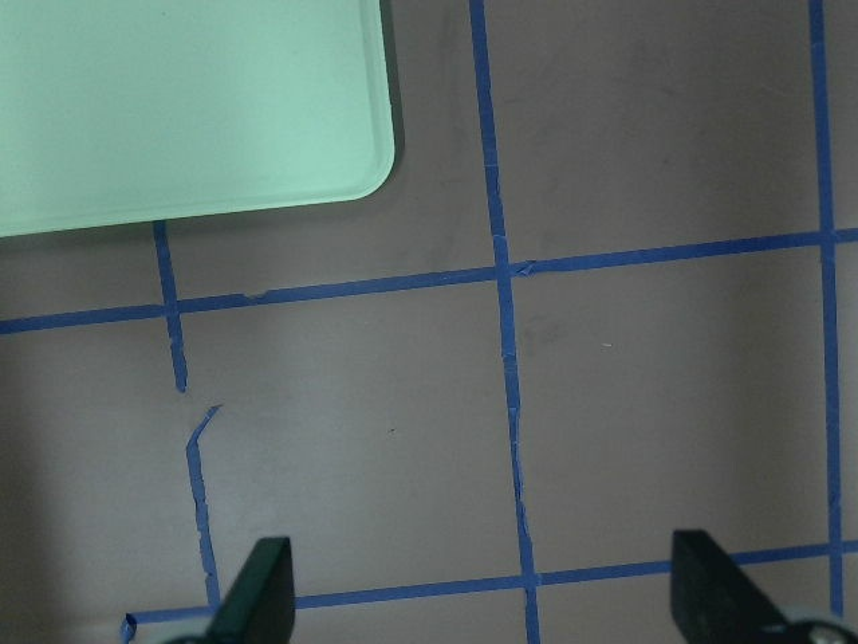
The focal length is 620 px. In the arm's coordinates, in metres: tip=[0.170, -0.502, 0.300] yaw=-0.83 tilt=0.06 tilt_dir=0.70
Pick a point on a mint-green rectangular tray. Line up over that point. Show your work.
Mint-green rectangular tray: pixel (148, 108)
Where the gripper would land: (451, 383)
Gap right in the picture: about -0.209 m
Gap up in the picture: about 0.202 m
Picture right, in the arm's axes = (cos(yaw), sin(yaw)) = (cos(-0.83), sin(-0.83)) = (0.675, -0.738)
Picture up, in the arm's axes = (-sin(yaw), cos(yaw)) = (0.738, 0.675)
Move = gap right * picture right + gap up * picture up = -0.209 * (0.675, -0.738) + 0.202 * (0.738, 0.675) = (0.008, 0.291) m
New position = tip + move = (0.170, -0.502) + (0.008, 0.291) = (0.178, -0.211) m
Distance to move = sqrt(0.008^2 + 0.291^2) = 0.291 m
Lined up already (within 0.02 m)? 0.291 >= 0.02, so no
